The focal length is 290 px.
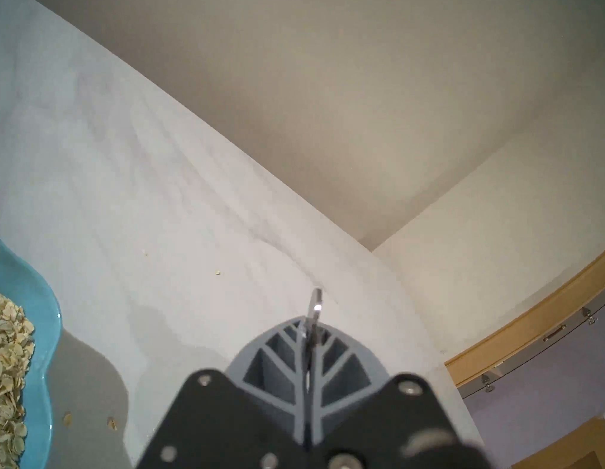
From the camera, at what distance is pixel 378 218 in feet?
4.091

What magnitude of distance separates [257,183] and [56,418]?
23.44 inches

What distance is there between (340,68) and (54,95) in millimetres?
733

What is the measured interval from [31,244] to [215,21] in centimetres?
73.9

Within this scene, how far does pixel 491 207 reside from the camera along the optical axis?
3.431ft

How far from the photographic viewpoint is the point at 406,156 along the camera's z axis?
1069 millimetres

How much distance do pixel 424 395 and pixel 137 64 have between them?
938mm

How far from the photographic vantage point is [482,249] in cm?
100.2

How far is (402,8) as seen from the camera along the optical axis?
0.736 m

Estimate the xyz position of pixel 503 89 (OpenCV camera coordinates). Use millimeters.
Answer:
(739, -541, 946)

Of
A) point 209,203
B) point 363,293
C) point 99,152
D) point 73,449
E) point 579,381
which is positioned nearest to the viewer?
point 73,449

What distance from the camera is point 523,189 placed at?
976mm

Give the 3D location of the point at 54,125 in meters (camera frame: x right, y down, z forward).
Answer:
(-0.300, -0.134, 0.303)

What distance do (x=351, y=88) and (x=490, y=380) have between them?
1890 millimetres

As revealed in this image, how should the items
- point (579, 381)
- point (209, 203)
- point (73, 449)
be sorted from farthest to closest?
point (579, 381), point (209, 203), point (73, 449)

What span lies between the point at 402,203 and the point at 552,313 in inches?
29.06

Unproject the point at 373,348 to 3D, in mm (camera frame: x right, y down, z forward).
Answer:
(139, 224, 546)

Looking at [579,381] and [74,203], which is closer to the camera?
[74,203]

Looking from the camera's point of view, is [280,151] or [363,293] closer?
[363,293]

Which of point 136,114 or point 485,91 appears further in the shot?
point 485,91

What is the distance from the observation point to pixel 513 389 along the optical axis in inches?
59.77

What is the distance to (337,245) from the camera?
32.58 inches

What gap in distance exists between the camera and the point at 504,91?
0.951 m
